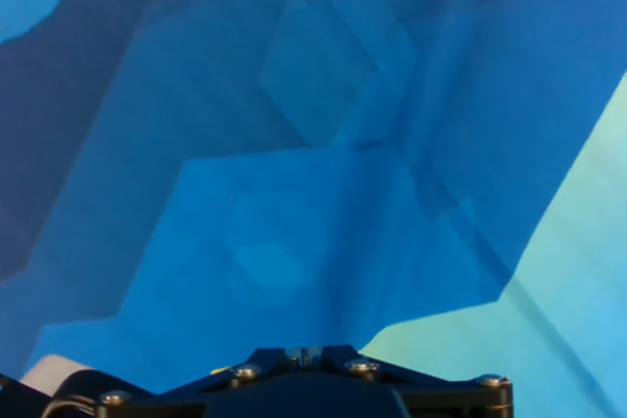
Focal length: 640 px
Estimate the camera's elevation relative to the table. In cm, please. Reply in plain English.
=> The camera is at 35.6 centimetres.
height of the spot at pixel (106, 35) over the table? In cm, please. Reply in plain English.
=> Its height is 0.0 centimetres.
